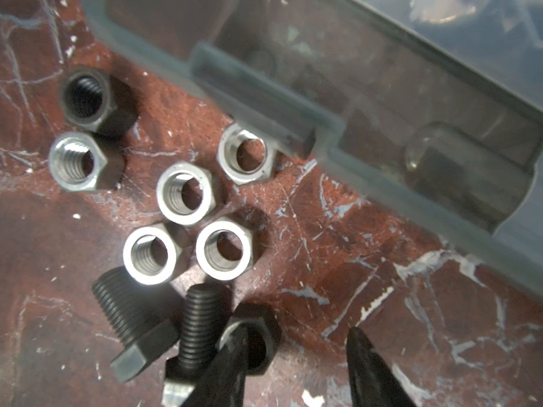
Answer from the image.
(1) camera to the dark nut at pixel <259, 319> distance pls
Give it in cm. Just the number.
Solution: 9.8
(2) How far do I need to slide sideways to line up with the dark nut at pixel <259, 319> in cm? Just the number. Count right as positive.
Solution: -1.4
